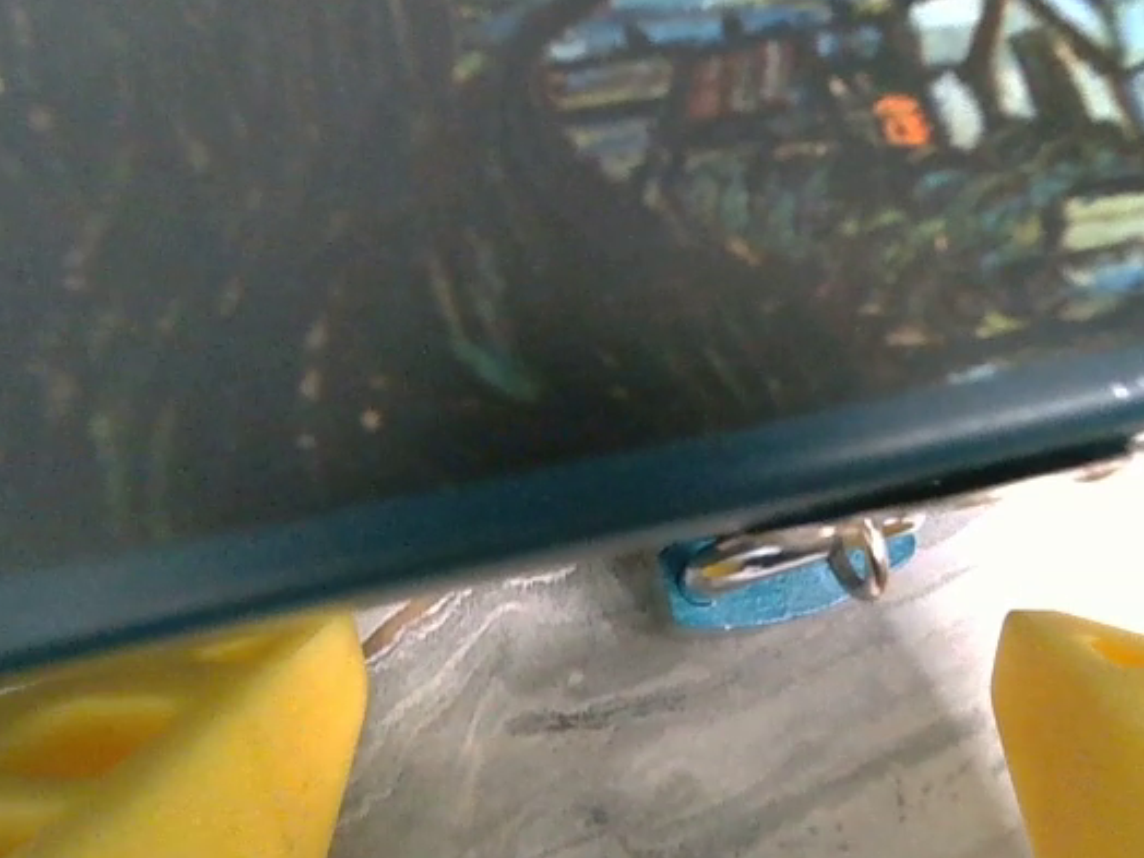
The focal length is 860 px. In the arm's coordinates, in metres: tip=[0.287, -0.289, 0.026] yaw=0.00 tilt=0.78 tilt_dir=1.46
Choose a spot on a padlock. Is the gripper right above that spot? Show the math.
Padlock: at (776, 581)
Going straight down, the gripper lands at: (670, 657)
Offset right in the picture ≈ 0.012 m
Offset up in the picture ≈ 0.008 m
Picture right, in the arm's axes = (cos(yaw), sin(yaw)) = (cos(0.00), sin(0.00)) = (1.000, 0.000)
Picture up, in the arm's axes = (-sin(yaw), cos(yaw)) = (0.000, 1.000)
Move = offset right * picture right + offset up * picture up = 0.012 * (1.000, 0.000) + 0.008 * (0.000, 1.000) = (0.012, 0.008) m
Goal = tip + move = (0.287, -0.289) + (0.012, 0.008) = (0.299, -0.281) m
Length of the move = sqrt(0.012^2 + 0.008^2) = 0.014 m
Lined up (within 0.02 m)? 0.014 < 0.02, so yes
